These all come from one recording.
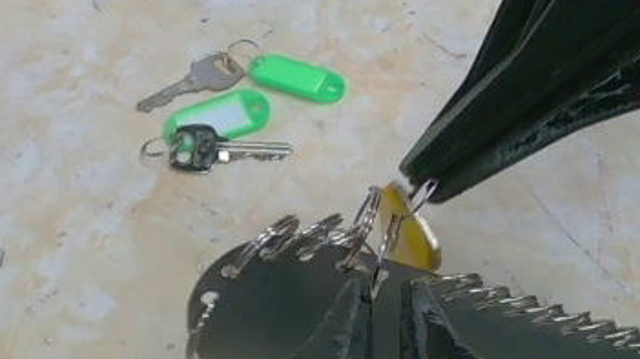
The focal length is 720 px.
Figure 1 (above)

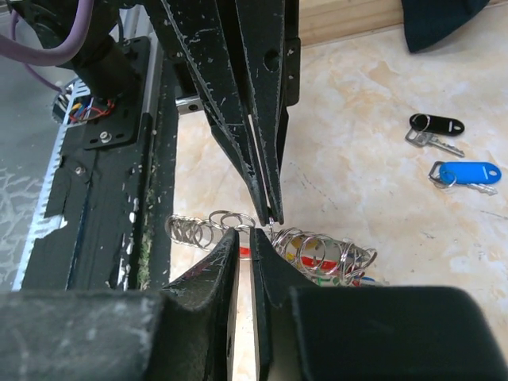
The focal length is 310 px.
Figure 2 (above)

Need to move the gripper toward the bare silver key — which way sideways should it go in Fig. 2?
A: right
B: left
A

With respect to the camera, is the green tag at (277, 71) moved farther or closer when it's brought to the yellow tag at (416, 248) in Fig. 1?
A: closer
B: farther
A

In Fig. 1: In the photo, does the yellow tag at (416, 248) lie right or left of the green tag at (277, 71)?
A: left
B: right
B

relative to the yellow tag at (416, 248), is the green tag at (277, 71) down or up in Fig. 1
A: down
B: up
B

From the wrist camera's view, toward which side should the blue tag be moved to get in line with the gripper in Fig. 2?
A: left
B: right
A

